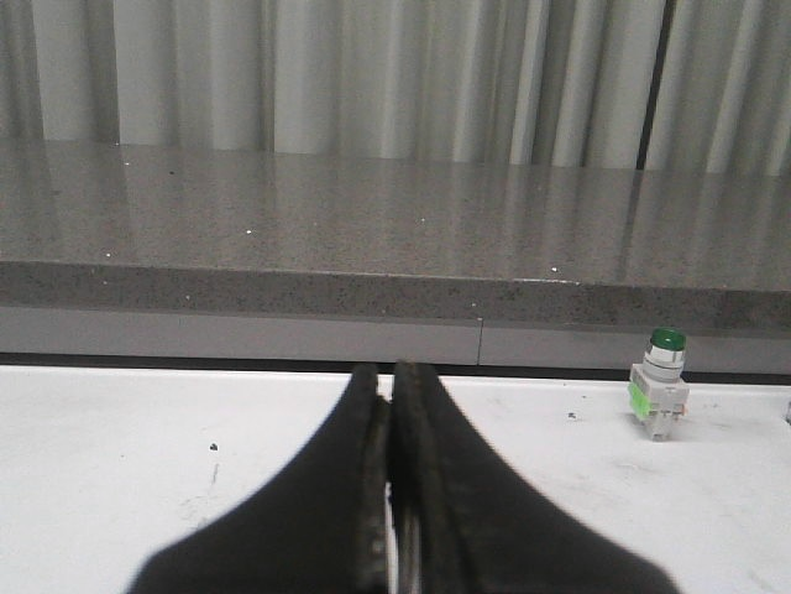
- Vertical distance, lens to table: 268 mm
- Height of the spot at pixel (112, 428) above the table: 0 mm
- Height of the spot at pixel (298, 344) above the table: 22 mm
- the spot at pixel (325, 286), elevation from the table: 82 mm
